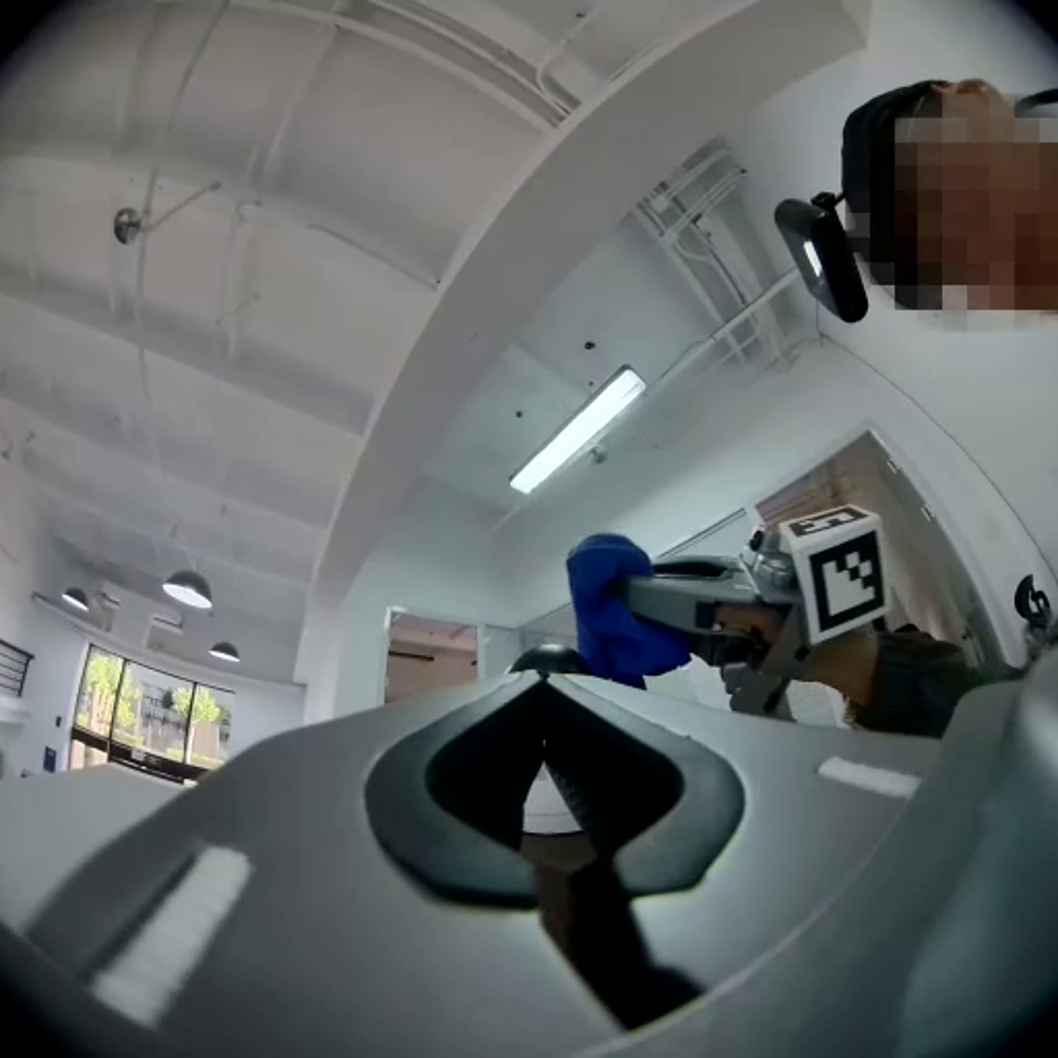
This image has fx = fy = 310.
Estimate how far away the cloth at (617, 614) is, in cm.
23.7
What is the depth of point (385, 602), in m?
2.562
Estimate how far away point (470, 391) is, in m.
0.842
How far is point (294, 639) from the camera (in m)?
3.711
